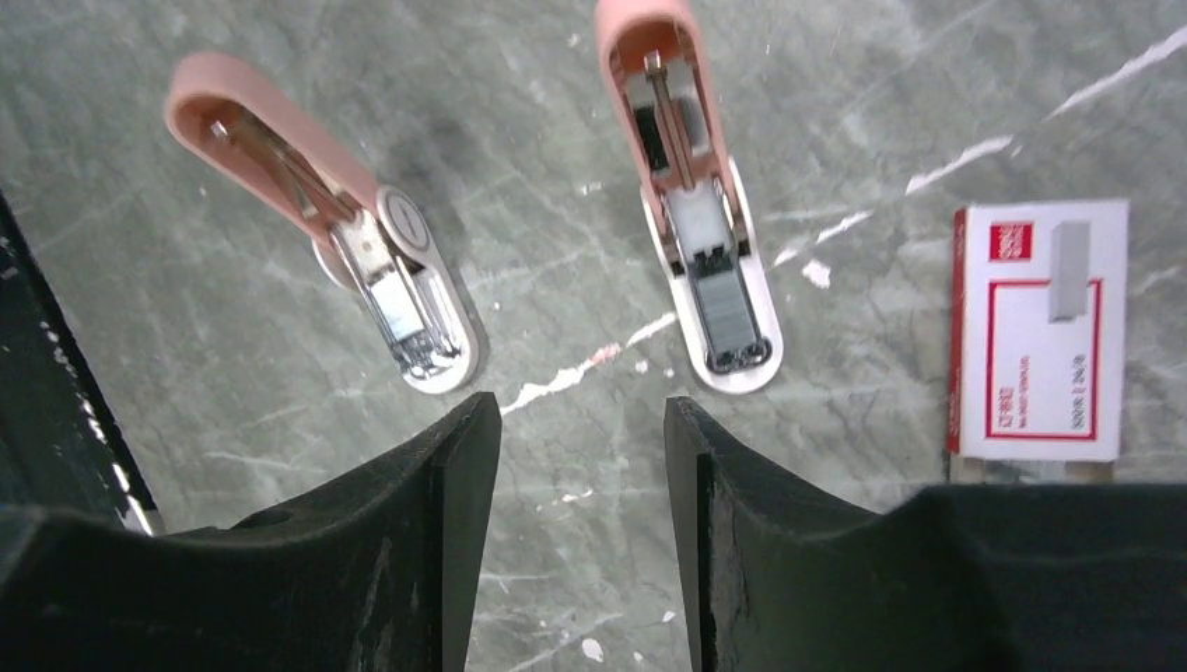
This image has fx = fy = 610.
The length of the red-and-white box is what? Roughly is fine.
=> 0.07 meters
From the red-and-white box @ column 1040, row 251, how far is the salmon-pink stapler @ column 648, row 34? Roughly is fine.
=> 0.12 meters
